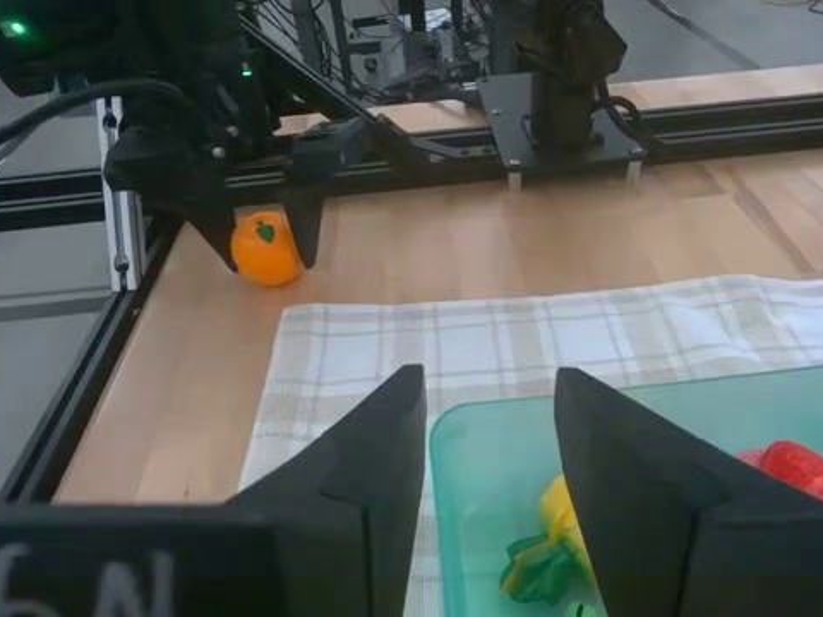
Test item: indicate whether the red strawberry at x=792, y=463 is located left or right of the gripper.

right

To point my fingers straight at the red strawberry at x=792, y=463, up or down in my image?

down

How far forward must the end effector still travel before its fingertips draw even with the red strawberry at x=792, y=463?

90 mm

